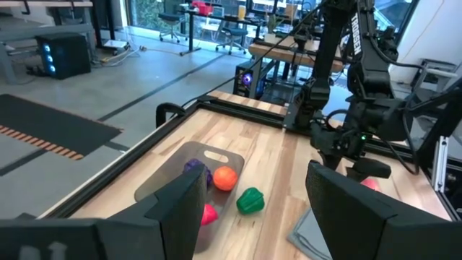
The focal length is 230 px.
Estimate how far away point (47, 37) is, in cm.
284.9
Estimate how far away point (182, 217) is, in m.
0.072
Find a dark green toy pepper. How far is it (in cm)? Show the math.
Pixel: (250, 202)
Endpoints: (237, 204), (262, 197)
Span in the image = sqrt((262 - 237)**2 + (204 - 197)**2) = 26 px
Physical span ~ 5.2 cm
Distance from the camera = focal length * physical span / span in the image = 230 * 5.2 / 26 = 46.0 cm
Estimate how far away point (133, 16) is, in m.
5.208
